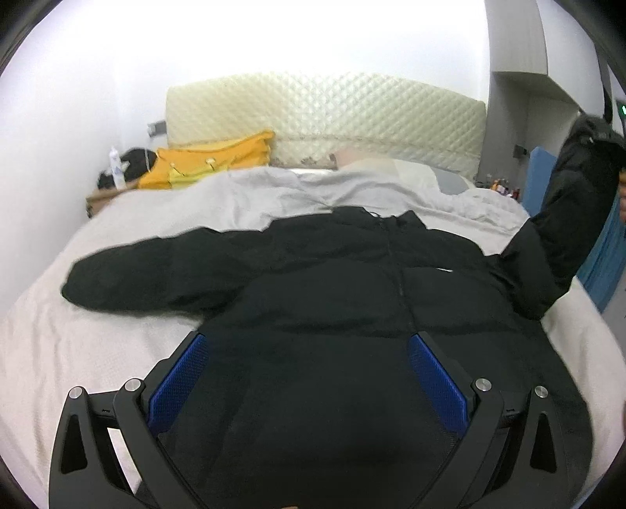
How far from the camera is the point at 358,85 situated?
91.0cm

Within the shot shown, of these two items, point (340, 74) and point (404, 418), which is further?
point (340, 74)

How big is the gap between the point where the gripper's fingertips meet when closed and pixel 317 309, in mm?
182

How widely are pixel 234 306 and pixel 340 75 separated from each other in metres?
1.146

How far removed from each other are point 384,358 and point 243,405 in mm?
158

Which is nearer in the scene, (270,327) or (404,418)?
(404,418)

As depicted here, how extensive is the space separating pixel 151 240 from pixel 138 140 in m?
1.310

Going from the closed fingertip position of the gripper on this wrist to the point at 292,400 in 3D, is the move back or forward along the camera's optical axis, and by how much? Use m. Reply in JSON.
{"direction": "forward", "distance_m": 0.073}

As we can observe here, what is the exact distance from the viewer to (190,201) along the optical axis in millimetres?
607

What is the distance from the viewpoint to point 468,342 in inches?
9.99

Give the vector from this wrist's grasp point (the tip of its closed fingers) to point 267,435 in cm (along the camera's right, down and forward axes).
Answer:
(-3.6, 11.7, 3.8)

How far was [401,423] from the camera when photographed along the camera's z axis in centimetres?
17.1

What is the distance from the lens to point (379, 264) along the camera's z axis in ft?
1.334

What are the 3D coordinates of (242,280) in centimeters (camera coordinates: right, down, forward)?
(-9.8, 2.6, 34.6)

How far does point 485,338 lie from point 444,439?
172 mm

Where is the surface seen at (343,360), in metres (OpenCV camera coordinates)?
(0.037, 0.106, 0.246)

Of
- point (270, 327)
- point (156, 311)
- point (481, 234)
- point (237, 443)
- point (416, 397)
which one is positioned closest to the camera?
point (237, 443)

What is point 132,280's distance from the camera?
12.76 inches

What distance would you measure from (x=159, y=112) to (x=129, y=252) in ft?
4.014

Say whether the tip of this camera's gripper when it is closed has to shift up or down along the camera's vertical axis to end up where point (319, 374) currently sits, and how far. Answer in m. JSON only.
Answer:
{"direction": "down", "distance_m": 0.081}

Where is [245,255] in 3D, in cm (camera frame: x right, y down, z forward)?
(-10.5, -1.2, 39.0)

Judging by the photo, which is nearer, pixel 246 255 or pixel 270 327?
pixel 270 327

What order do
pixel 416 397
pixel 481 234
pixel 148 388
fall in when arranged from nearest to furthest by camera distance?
pixel 148 388 → pixel 416 397 → pixel 481 234

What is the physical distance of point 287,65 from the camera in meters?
0.910

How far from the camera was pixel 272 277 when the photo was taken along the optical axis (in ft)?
1.179

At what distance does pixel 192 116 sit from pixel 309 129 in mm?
629

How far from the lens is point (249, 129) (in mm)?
1033
